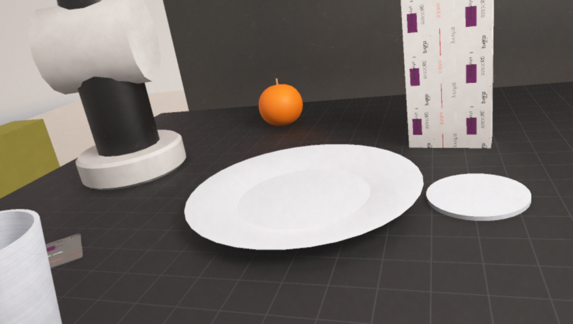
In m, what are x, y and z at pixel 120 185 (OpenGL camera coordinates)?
(-0.204, -0.029, -0.549)

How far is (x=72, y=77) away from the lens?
53.0 centimetres

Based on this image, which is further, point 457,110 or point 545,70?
point 545,70

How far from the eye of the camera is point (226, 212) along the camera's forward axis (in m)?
0.429

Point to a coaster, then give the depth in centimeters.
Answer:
[478,197], 39.0 centimeters

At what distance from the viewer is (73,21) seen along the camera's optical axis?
0.508 m

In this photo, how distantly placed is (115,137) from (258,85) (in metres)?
0.473

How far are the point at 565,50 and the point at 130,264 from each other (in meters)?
0.798

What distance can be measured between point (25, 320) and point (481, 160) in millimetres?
424

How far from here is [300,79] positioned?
0.951 meters

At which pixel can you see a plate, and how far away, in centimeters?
[303, 196], 44.4 centimeters

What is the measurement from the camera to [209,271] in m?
0.353

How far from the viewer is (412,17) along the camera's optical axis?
0.477 meters

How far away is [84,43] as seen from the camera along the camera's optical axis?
1.660ft

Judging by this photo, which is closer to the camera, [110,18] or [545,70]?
[110,18]

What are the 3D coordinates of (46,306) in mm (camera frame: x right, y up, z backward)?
(-149, -90, -278)

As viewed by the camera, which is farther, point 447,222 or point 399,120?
point 399,120

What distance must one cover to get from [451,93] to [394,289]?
273 mm

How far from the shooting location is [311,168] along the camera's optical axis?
1.671ft
